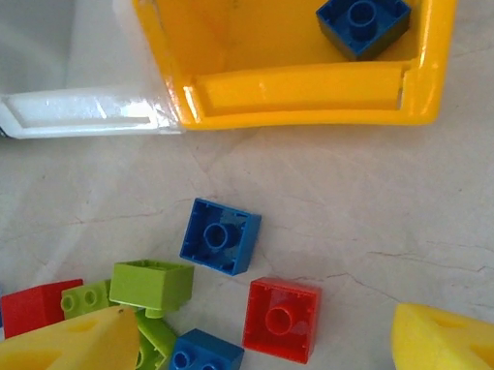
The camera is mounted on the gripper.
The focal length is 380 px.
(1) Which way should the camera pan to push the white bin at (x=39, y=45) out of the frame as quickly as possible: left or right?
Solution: Right
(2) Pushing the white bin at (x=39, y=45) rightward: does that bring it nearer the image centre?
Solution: Yes
